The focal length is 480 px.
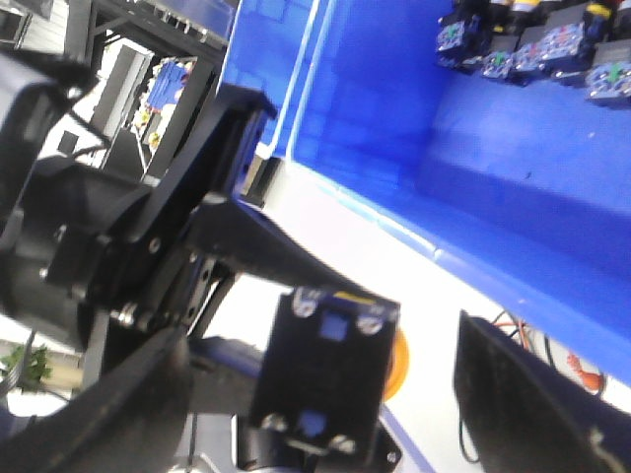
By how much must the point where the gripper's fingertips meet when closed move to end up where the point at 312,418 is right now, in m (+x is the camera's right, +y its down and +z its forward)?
(-0.003, 0.012, -0.006)

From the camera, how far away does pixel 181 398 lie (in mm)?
108

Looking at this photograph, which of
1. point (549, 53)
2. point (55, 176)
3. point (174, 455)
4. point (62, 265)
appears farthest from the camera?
point (549, 53)

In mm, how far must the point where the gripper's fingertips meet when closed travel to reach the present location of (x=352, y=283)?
46

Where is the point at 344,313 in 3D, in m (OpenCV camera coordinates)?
(0.007, 0.021, 0.113)

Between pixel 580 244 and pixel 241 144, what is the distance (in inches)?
11.74

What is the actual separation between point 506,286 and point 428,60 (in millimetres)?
372

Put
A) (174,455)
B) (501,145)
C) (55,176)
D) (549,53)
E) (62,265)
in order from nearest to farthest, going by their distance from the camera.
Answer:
(174,455)
(62,265)
(55,176)
(549,53)
(501,145)

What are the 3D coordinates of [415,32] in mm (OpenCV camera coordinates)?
(109, -204, 517)

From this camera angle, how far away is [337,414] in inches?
4.30

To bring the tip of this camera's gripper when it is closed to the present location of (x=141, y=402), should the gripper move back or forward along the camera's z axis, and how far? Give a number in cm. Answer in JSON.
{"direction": "back", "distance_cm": 2.8}

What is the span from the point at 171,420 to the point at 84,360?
8.3 cm

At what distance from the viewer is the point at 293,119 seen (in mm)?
553

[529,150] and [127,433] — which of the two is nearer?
[127,433]

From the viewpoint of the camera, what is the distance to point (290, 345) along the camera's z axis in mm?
114

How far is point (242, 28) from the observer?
0.90 metres

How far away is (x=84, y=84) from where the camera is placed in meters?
0.14

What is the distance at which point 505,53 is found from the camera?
442 millimetres

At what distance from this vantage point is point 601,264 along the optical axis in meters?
0.35

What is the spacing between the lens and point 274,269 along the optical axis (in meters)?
0.16

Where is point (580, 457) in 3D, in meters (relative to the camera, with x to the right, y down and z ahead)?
(0.036, 0.031, 0.065)

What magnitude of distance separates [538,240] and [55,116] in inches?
14.67

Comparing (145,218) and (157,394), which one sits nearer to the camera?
(157,394)

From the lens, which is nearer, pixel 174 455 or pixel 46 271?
pixel 174 455

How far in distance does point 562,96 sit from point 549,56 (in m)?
0.06

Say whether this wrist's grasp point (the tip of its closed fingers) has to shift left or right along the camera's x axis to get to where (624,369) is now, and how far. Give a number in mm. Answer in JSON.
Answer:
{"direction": "right", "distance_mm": 107}

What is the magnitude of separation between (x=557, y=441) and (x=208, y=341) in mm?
134
